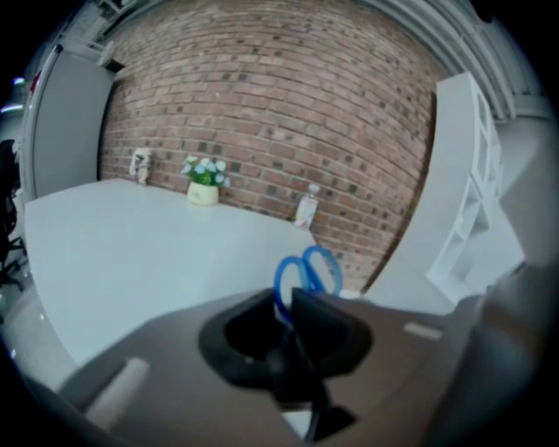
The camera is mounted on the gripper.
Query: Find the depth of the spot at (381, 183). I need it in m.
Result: 0.54
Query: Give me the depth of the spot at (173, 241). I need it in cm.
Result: 24
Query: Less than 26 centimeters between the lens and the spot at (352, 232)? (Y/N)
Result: N
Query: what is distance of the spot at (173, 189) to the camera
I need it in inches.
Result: 22
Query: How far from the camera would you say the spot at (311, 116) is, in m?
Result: 0.45
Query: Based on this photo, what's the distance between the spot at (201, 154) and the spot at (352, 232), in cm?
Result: 82
